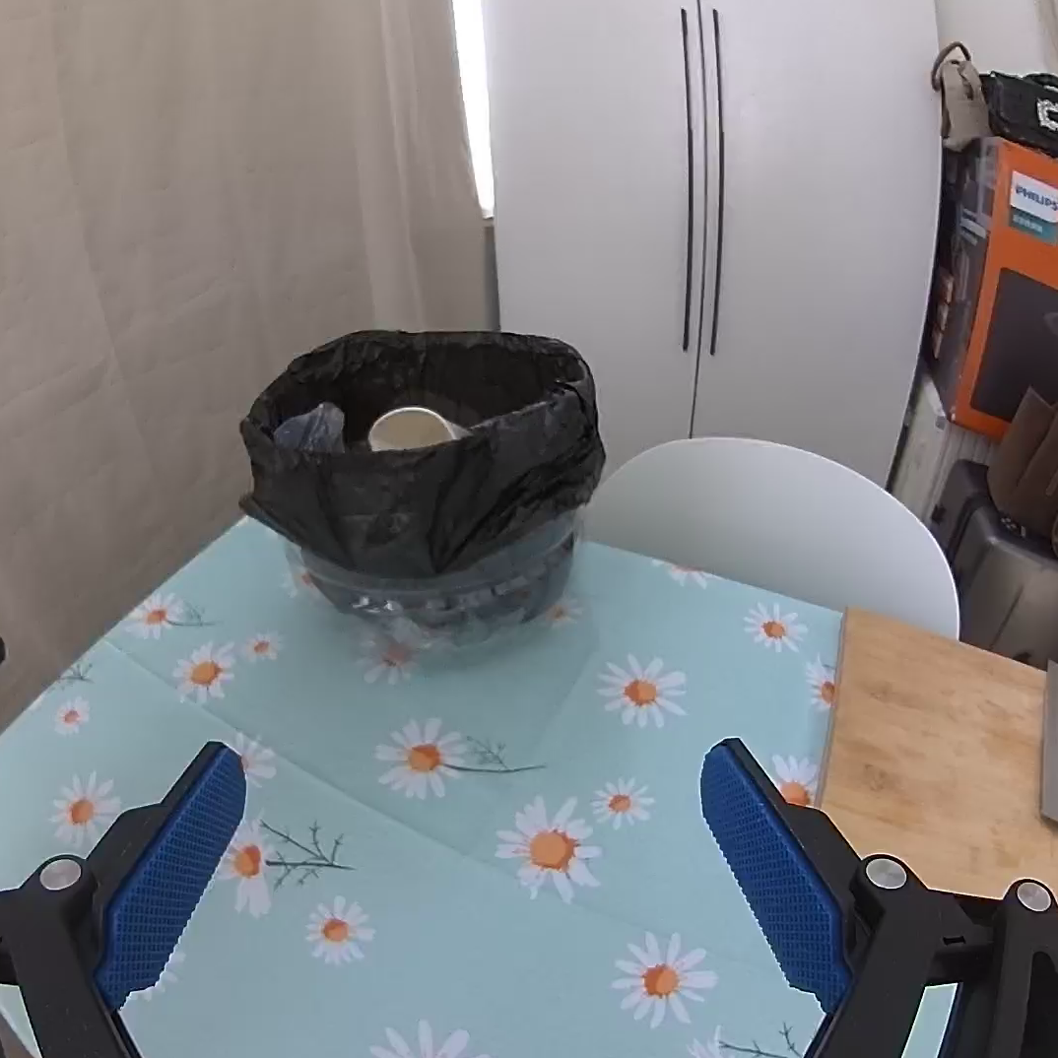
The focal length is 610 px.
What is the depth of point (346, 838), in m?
0.344
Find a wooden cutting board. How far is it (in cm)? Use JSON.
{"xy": [935, 743], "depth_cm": 31.9}
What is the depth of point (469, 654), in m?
0.453
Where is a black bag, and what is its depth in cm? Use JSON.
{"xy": [420, 511], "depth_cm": 32.6}
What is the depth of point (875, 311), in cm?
94.5
